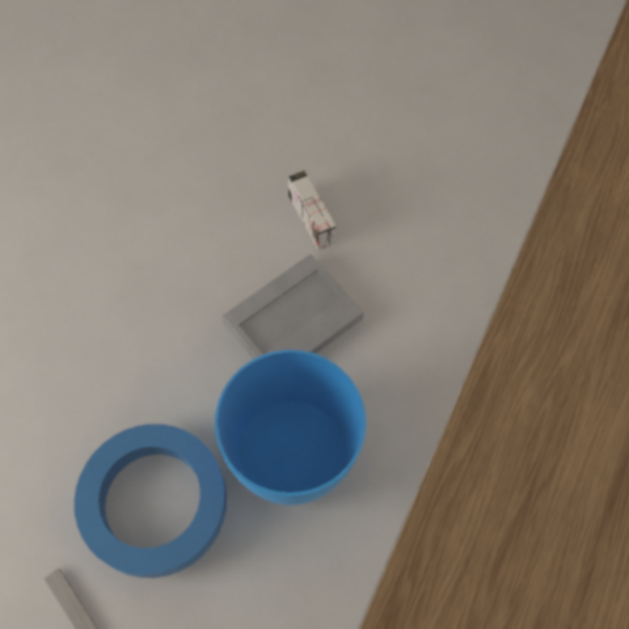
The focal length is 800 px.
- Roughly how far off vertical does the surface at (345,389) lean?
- approximately 5 deg
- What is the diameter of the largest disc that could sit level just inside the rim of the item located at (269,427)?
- approximately 4 inches
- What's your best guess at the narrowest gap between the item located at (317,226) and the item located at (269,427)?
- approximately 5 inches
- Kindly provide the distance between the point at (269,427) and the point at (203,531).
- approximately 4 inches
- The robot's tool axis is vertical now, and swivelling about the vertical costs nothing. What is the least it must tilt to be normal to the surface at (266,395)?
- approximately 80 deg
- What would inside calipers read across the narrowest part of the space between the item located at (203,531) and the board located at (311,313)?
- approximately 3 inches
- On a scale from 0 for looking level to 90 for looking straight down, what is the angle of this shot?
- approximately 65 deg
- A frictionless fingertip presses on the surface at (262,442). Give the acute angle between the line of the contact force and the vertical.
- approximately 0 deg
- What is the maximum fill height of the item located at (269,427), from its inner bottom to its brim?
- approximately 3 inches
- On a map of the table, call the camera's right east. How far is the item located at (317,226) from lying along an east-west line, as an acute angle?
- approximately 64 deg
